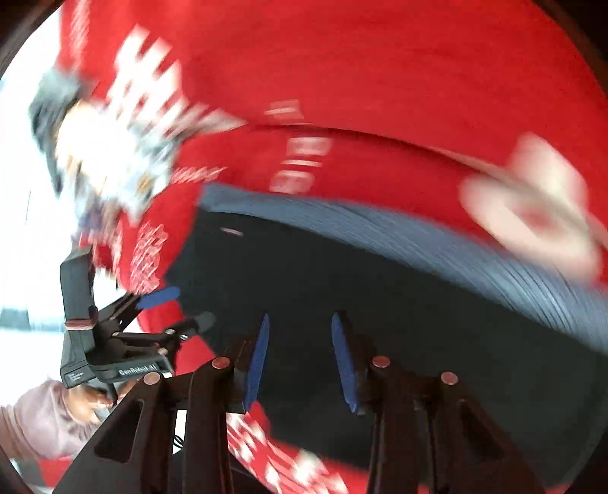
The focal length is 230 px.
(1) How much distance lies between point <121, 154> and point <380, 380>, point to point in mm? Format: JSON
Solution: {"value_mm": 633}
(2) Compute the depth of point <192, 146> in camera coordinates. (Unit: mm) Format: JSON
Solution: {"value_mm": 428}
(3) Depth check: which is nearer the camera, point <380, 380> or point <300, 140>? Format: JSON
Solution: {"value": "point <380, 380>"}
(4) From the camera, how far is point <262, 392> in mm? Format: JSON
Solution: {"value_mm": 212}
